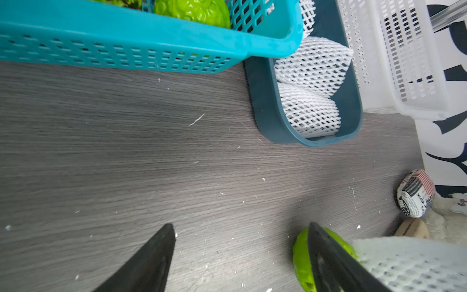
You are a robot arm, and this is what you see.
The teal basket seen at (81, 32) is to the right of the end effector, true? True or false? false
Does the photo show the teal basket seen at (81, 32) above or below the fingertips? above
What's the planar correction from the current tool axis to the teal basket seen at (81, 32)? left 2.6 inches and up 3.7 inches
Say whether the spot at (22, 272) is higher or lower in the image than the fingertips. lower
